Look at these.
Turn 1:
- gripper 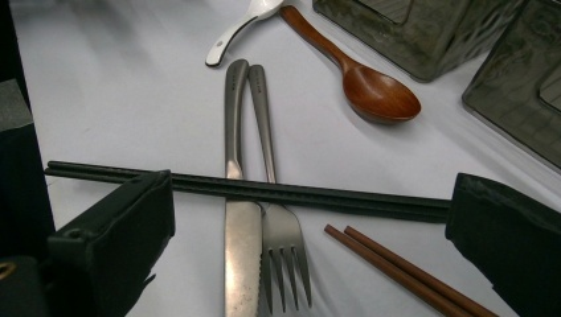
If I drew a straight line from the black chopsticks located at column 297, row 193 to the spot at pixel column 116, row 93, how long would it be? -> Approximately 6.8 in
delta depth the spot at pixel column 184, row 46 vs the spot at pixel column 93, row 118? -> Approximately 2.0 in
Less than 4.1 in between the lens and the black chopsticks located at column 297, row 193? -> No
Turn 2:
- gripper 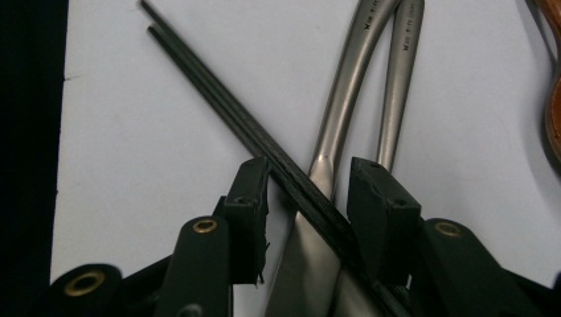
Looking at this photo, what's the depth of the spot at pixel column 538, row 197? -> Approximately 4.5 in
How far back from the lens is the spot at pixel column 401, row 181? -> Approximately 4.5 in
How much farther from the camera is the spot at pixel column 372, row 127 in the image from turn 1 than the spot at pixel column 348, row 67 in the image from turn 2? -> 2.9 in
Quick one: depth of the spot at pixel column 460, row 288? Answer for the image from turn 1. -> Approximately 5.4 in
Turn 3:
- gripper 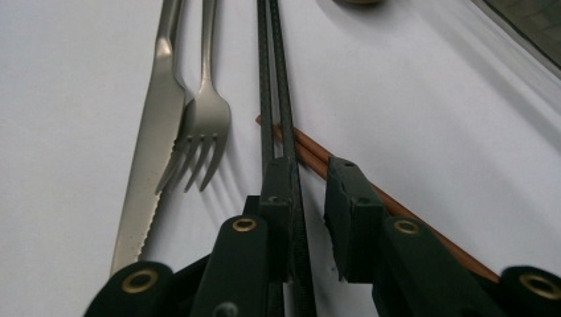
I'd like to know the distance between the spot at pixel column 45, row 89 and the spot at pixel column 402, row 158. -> Approximately 7.0 in
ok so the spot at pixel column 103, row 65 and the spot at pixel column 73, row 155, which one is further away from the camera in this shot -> The spot at pixel column 103, row 65
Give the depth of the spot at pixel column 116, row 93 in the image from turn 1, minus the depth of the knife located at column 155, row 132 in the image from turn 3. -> 4.1 in
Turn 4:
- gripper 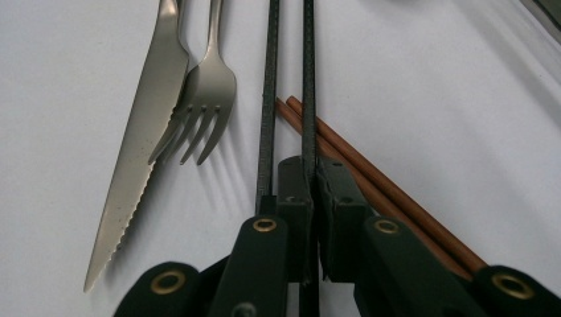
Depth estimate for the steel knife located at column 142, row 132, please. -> Approximately 4.4 in
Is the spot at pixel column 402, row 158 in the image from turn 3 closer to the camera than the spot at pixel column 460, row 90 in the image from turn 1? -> Yes
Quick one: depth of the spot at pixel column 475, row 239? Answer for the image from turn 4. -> Approximately 4.1 in
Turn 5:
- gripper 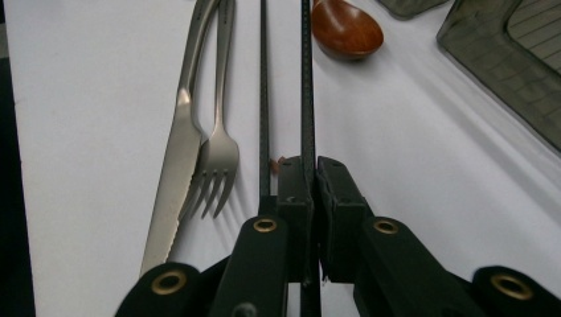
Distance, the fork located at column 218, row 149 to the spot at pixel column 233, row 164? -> Approximately 0.5 in
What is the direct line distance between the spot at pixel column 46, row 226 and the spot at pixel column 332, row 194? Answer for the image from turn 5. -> Approximately 6.1 in
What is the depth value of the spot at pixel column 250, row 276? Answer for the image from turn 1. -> Approximately 5.4 in
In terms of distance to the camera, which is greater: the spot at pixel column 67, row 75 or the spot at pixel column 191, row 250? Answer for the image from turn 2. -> The spot at pixel column 67, row 75
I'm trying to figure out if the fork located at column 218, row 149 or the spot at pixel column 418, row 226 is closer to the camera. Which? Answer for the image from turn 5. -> The spot at pixel column 418, row 226
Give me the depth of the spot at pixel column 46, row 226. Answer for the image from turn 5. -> Approximately 5.8 in
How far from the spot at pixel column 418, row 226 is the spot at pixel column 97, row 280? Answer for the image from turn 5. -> Approximately 6.1 in
